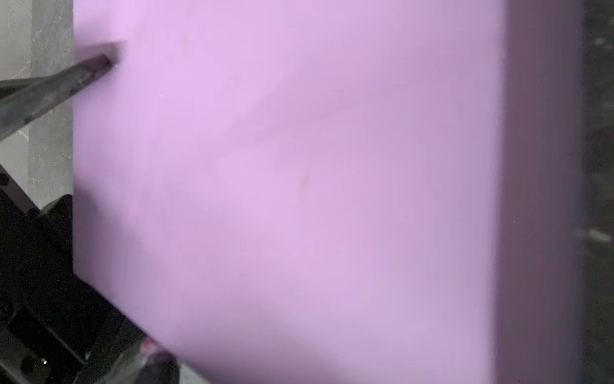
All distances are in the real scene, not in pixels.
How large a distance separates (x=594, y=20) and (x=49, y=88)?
134mm

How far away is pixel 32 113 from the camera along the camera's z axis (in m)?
0.076

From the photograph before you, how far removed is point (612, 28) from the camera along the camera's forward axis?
0.304 ft

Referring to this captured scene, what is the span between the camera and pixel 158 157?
2.73 inches

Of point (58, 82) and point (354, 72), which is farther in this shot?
point (58, 82)

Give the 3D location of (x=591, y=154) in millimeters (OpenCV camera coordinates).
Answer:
(64, -9, 97)

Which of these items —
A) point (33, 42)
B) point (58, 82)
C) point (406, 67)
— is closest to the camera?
point (406, 67)

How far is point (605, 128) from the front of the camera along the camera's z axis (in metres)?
0.096

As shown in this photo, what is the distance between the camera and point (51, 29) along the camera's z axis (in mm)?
356

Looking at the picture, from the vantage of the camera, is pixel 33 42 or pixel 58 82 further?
pixel 33 42

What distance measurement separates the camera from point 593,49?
9.5 cm

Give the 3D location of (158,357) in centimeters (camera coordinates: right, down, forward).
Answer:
(-3.6, 3.7, 7.9)

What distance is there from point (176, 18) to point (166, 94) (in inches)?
0.56

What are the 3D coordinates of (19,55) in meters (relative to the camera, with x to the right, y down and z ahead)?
(-0.495, -0.220, 0.475)

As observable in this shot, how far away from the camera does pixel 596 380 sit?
0.337 feet

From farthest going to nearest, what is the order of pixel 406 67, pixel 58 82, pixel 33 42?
pixel 33 42 → pixel 58 82 → pixel 406 67

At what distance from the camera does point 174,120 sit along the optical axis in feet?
0.209

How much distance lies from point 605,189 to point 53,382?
0.605ft

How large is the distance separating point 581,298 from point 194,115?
0.331 ft

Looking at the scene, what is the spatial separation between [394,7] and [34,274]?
14.8 cm

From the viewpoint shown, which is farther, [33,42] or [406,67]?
[33,42]

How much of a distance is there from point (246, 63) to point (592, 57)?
0.087 m

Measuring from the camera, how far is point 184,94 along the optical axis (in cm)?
6.0
